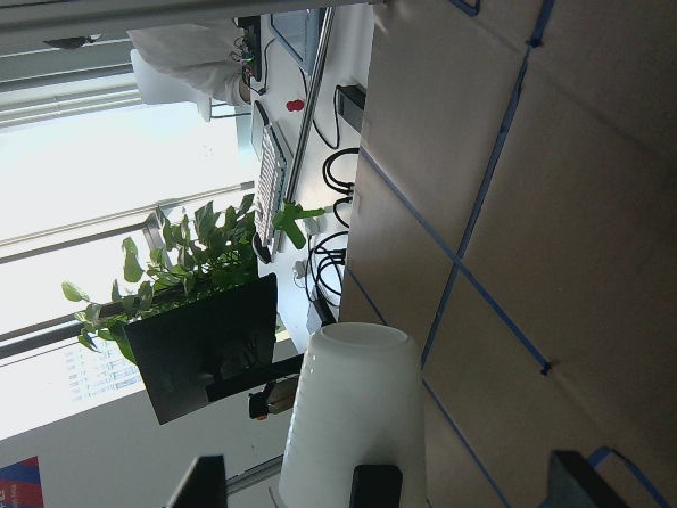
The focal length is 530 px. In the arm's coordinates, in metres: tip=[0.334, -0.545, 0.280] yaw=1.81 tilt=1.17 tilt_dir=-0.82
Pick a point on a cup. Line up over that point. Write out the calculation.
Cup: at (348, 422)
Spot straight below the gripper: right of the picture
Gap right in the picture ≈ -0.063 m
Gap up in the picture ≈ -0.055 m
Picture right, in the arm's axes = (cos(yaw), sin(yaw)) = (cos(1.81), sin(1.81)) = (-0.237, 0.972)
Picture up, in the arm's axes = (-sin(yaw), cos(yaw)) = (-0.972, -0.237)
Move = gap right × picture right + gap up × picture up = -0.063 × (-0.237, 0.972) + (-0.055) × (-0.972, -0.237) = (0.068, -0.048) m
Goal = tip + move = (0.334, -0.545) + (0.068, -0.048) = (0.402, -0.593) m
Length of the move = √(0.068² + (-0.048)²) = 0.083 m
Lined up already (within 0.02 m)? 0.083 ≥ 0.02, so no
